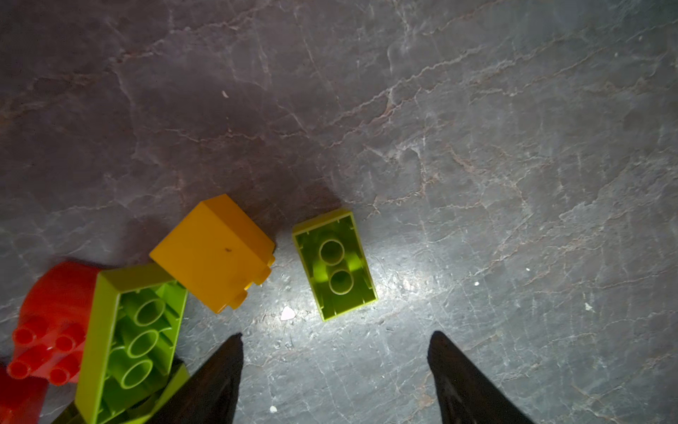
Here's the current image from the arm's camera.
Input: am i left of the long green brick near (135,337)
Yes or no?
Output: No
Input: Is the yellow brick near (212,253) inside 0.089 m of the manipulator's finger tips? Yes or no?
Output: Yes
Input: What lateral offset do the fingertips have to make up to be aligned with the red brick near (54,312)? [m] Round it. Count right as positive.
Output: -0.13
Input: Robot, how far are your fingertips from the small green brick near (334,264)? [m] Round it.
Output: 0.04
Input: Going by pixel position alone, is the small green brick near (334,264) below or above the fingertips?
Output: Above
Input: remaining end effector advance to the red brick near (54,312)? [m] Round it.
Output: 0.02
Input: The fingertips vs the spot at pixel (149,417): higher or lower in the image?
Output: Higher
